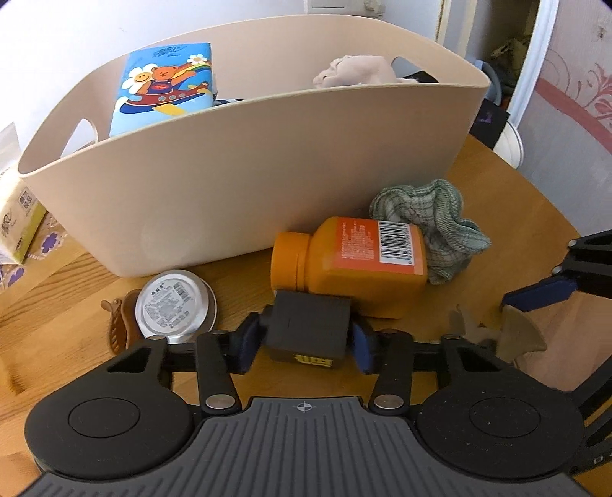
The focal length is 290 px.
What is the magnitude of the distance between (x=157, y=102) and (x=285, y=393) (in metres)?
0.159

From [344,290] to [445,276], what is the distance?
0.073 meters

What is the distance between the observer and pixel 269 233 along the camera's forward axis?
170mm

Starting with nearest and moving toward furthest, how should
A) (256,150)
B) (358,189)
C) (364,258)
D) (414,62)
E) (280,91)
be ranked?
(256,150) < (364,258) < (358,189) < (414,62) < (280,91)

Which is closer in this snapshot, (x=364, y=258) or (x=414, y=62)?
(x=364, y=258)

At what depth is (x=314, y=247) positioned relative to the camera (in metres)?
0.144

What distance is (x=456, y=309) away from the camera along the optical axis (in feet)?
0.566

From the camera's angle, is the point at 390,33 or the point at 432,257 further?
the point at 390,33

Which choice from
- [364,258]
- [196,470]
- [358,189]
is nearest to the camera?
[196,470]

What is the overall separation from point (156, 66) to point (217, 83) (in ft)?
0.558

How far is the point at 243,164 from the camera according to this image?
0.381ft

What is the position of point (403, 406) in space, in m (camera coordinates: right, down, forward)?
(0.024, 0.037, 0.061)

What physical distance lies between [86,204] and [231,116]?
0.265ft

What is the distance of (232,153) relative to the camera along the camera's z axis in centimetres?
10.8

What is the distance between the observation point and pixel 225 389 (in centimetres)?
6.9

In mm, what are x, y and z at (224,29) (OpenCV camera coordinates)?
(-76, -217, 205)

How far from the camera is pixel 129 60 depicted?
0.102m

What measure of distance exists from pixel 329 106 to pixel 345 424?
10.5 centimetres

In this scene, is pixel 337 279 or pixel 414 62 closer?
pixel 337 279

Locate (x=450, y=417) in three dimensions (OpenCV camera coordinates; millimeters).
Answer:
(33, 37, 52)

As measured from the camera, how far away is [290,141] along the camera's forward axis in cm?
11.2

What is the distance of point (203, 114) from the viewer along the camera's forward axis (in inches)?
3.46

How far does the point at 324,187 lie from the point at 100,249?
134 millimetres
